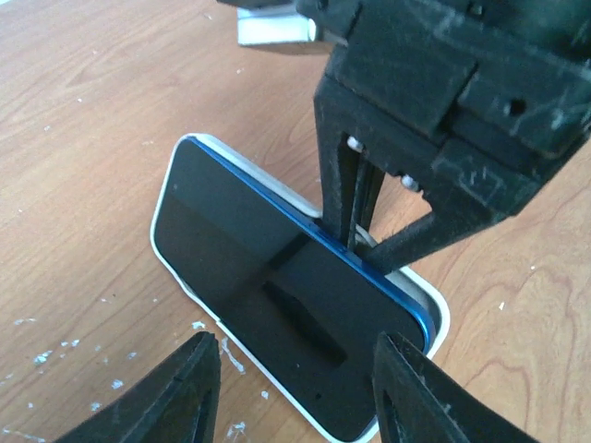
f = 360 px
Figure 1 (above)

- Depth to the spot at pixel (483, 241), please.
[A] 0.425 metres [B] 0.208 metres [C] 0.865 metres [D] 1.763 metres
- B
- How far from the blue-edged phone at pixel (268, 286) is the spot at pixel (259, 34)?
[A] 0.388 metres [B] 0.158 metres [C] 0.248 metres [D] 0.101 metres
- D
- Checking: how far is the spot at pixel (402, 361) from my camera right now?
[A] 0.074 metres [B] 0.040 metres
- A
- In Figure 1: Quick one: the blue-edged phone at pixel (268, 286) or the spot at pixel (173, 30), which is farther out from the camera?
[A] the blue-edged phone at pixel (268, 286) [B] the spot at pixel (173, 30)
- B
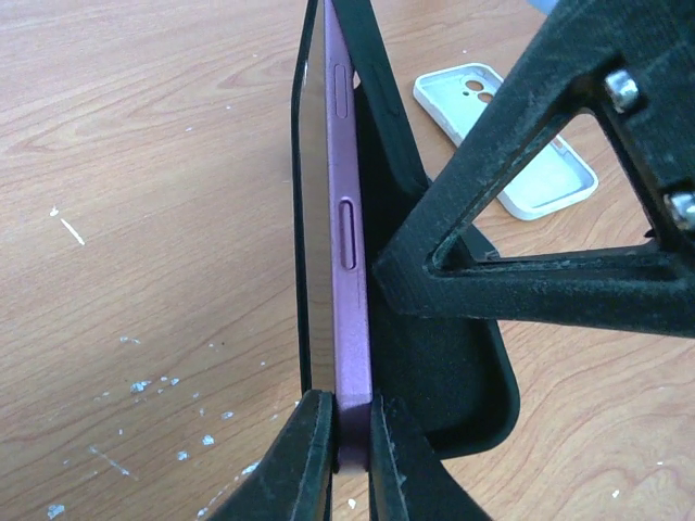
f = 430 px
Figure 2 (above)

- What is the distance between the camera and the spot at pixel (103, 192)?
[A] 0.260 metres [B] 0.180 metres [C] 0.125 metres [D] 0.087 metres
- A
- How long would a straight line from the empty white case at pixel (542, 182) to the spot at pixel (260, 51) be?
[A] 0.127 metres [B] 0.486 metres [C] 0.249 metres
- C
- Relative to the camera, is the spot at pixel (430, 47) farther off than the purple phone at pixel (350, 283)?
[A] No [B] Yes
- B
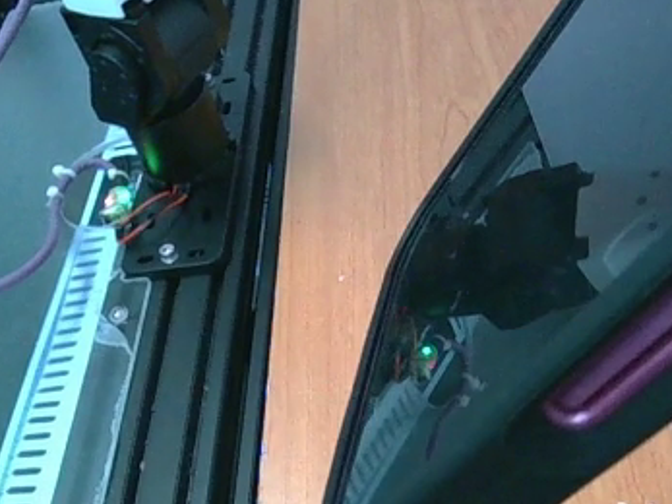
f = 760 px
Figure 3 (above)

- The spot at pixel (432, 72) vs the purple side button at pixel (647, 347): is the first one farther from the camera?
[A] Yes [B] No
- A
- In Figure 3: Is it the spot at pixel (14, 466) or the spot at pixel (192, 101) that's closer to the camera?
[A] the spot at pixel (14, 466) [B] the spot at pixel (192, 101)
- A
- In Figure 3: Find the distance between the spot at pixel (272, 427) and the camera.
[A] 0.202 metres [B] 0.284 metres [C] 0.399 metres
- C
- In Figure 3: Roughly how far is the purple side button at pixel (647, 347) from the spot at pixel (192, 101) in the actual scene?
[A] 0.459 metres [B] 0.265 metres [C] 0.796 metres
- A
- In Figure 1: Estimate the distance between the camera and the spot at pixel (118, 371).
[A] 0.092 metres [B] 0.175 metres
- B
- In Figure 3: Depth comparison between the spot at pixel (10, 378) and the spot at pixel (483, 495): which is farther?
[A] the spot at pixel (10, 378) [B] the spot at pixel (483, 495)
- A
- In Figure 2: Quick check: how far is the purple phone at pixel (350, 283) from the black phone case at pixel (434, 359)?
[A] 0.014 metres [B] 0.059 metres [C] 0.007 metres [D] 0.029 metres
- D
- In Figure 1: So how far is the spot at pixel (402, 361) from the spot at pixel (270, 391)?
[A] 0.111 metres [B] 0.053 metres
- A
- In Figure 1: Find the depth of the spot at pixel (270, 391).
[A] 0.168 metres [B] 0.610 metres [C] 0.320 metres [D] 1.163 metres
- A
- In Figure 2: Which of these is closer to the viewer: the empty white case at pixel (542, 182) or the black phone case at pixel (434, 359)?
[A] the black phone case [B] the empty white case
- A
